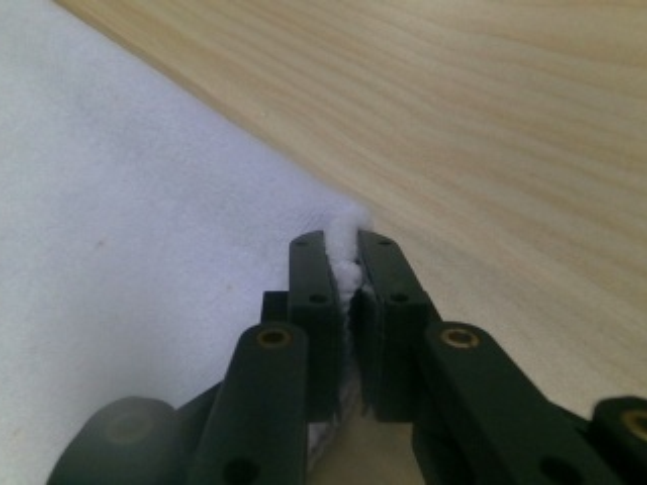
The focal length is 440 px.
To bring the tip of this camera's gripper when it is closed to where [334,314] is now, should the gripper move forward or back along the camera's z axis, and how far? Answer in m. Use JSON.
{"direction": "back", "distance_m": 0.036}

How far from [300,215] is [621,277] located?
0.080 metres

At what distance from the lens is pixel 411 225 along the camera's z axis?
124mm

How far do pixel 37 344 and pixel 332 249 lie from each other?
0.350ft

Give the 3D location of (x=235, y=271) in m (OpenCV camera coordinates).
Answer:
(-0.024, 0.008, 0.120)

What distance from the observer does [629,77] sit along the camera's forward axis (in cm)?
12.9

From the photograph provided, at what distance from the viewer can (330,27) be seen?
16.3 centimetres

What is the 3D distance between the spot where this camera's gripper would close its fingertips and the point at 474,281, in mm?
35

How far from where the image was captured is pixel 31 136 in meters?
0.179

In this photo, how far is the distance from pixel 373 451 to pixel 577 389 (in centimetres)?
4.9

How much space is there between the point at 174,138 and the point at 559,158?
126 millimetres

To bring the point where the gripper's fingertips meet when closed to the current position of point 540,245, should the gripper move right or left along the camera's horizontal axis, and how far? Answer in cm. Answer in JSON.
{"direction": "right", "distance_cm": 5.2}

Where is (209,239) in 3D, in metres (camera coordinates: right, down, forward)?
(-0.035, -0.001, 0.131)

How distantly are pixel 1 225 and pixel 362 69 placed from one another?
0.486 feet

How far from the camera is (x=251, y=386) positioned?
0.191ft

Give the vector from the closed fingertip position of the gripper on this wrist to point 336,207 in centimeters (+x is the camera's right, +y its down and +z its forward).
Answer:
(0.1, -1.6, 1.2)

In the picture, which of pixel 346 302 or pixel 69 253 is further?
pixel 69 253

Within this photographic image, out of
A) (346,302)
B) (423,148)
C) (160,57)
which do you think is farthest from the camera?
(160,57)

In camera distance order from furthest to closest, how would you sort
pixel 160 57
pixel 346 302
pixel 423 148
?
pixel 160 57, pixel 423 148, pixel 346 302

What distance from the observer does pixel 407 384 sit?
3.07 inches

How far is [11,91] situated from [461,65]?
0.639ft

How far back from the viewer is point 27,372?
0.136 m

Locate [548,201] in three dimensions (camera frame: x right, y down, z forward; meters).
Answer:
(0.059, -0.011, 0.119)

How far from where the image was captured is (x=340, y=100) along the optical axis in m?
0.147

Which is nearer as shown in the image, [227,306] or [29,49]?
[227,306]

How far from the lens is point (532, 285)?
0.110m

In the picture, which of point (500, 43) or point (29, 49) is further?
point (29, 49)
